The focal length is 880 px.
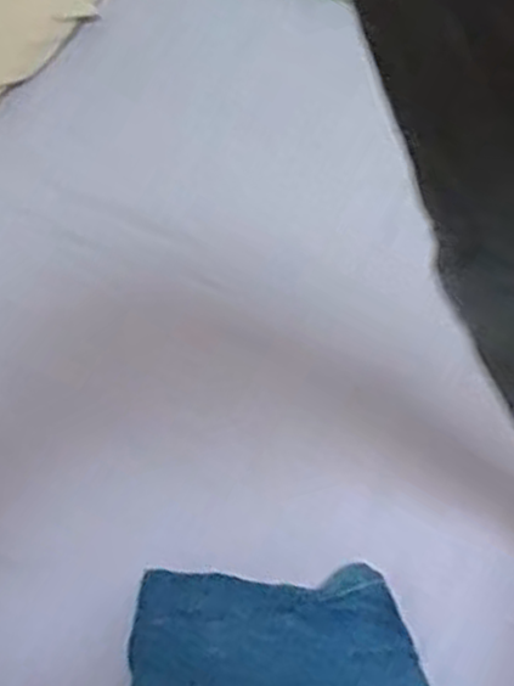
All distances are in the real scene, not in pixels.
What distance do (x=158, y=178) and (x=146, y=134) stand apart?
0.072 metres

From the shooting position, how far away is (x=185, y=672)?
819mm

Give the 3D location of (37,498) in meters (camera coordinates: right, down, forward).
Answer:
(-0.235, 0.164, 0.999)

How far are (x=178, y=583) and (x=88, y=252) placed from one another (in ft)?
1.471

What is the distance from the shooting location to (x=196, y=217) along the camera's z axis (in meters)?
1.100

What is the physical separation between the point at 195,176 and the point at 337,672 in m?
0.617

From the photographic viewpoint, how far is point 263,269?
1.044m

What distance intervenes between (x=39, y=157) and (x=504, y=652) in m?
0.801

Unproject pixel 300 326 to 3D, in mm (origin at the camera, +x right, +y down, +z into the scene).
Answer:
(52, -21, 1001)

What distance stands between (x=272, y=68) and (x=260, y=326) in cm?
38.3

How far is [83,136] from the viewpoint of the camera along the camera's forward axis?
3.806 feet

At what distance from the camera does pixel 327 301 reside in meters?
0.999

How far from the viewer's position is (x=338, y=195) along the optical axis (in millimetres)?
1047

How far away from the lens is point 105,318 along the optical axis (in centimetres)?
107.3

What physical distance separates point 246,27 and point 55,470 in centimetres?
65.8

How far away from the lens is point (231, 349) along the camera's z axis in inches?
40.12

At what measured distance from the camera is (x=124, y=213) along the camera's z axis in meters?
1.123

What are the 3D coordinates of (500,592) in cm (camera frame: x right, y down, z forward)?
(23.1, 23.3, 83.6)
